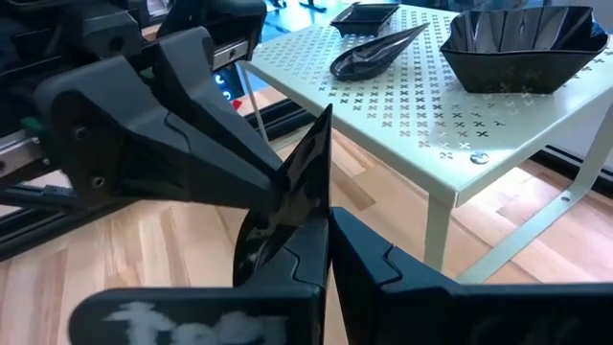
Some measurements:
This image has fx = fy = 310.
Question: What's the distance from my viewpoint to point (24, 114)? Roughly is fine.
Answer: 10 centimetres

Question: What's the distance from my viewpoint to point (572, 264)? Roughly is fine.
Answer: 27 centimetres

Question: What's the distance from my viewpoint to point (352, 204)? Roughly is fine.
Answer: 36 centimetres

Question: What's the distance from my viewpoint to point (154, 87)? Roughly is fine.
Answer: 13 centimetres

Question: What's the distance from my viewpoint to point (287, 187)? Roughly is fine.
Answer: 12 centimetres

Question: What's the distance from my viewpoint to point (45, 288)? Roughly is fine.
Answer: 35 centimetres

